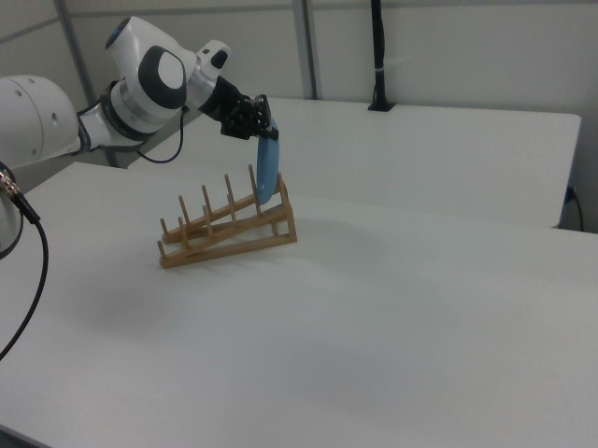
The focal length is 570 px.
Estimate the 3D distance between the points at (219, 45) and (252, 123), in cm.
16.2
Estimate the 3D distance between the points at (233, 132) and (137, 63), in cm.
27.4
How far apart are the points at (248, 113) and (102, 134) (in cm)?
28.1
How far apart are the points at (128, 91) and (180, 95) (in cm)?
8.1
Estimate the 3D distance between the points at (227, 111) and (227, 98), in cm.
2.4
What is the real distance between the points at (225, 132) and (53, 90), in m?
0.442
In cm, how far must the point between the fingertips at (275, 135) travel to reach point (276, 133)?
2.0
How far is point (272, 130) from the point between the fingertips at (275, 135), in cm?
2.8
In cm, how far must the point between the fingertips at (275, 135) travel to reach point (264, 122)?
6.0
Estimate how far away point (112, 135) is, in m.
0.935
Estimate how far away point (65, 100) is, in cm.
72.9
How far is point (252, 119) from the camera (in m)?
1.088
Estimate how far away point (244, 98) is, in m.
1.062
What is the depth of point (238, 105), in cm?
105.9
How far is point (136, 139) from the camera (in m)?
0.956
